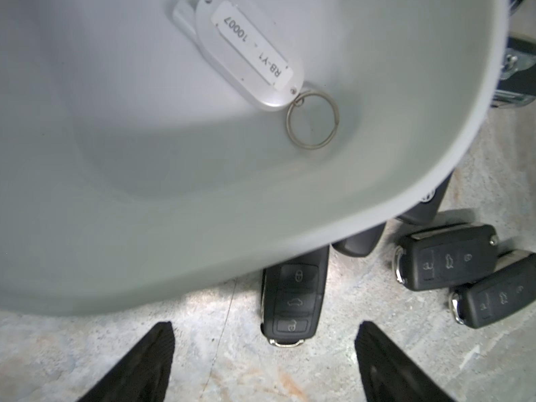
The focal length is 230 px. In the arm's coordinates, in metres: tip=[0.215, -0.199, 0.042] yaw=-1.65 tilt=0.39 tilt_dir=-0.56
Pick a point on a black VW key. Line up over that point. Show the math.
Black VW key: pixel (295, 280)
Going straight down, the gripper lands at: (251, 287)
Gap right in the picture ~ 0.021 m
Gap up in the picture ~ 0.010 m
Picture right, in the arm's axes = (cos(yaw), sin(yaw)) = (cos(-1.65), sin(-1.65)) = (-0.079, -0.997)
Picture up, in the arm's axes = (-sin(yaw), cos(yaw)) = (0.997, -0.079)
Move = gap right * picture right + gap up * picture up = 0.021 * (-0.079, -0.997) + 0.010 * (0.997, -0.079) = (0.008, -0.022) m
Target = tip + move = (0.215, -0.199) + (0.008, -0.022) = (0.223, -0.221) m
Distance to move = sqrt(0.008**2 + (-0.022)**2) = 0.023 m
Lined up to begin with (within 0.02 m)? 0.023 >= 0.02, so no
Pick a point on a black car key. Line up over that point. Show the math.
Black car key: pixel (448, 256)
Going straight down, the gripper lands at: (251, 287)
Gap right in the picture ~ 0.116 m
Gap up in the picture ~ 0.016 m
Picture right, in the arm's axes = (cos(yaw), sin(yaw)) = (cos(-1.65), sin(-1.65)) = (-0.079, -0.997)
Picture up, in the arm's axes = (-sin(yaw), cos(yaw)) = (0.997, -0.079)
Move = gap right * picture right + gap up * picture up = 0.116 * (-0.079, -0.997) + 0.016 * (0.997, -0.079) = (0.007, -0.117) m
Target = tip + move = (0.215, -0.199) + (0.007, -0.117) = (0.222, -0.316) m
Distance to move = sqrt(0.007**2 + (-0.117)**2) = 0.117 m
Lined up to begin with (within 0.02 m)? 0.117 >= 0.02, so no
